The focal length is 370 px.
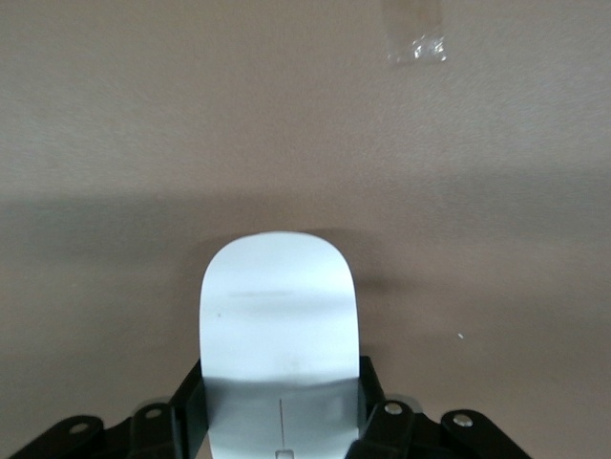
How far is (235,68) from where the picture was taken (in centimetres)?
15.4

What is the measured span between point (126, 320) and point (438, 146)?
161mm

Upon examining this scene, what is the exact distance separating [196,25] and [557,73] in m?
0.153

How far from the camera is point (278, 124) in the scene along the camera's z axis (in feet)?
0.517

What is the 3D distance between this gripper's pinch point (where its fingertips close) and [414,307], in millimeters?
66

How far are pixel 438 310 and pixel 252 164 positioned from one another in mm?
107

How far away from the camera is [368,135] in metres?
0.159

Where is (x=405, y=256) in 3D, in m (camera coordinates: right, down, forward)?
(0.044, 0.010, 0.167)

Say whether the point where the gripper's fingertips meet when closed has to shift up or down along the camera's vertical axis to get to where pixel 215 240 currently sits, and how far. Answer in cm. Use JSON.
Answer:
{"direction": "up", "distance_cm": 5.9}

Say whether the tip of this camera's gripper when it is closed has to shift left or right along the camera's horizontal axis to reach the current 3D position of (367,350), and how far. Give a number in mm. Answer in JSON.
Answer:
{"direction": "right", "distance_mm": 38}

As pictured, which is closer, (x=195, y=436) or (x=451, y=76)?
(x=195, y=436)

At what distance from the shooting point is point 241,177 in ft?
0.528

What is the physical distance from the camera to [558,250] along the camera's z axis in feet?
0.550

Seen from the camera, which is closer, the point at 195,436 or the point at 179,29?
the point at 195,436

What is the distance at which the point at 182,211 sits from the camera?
16.3 centimetres

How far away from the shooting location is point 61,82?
0.506 feet

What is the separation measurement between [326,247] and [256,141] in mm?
56

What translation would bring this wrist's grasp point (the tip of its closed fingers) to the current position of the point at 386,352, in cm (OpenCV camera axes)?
(4.7, -0.6, 1.0)

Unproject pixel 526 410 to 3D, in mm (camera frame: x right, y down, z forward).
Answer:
(107, 87, 180)

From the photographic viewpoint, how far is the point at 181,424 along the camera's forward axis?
120mm

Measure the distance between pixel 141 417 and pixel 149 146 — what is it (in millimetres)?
106

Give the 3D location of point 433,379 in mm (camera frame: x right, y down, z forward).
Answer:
(60, 70, 177)

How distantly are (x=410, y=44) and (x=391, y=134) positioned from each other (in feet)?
0.122

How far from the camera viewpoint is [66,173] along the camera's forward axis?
160mm

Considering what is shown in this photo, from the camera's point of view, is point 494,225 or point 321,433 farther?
point 494,225
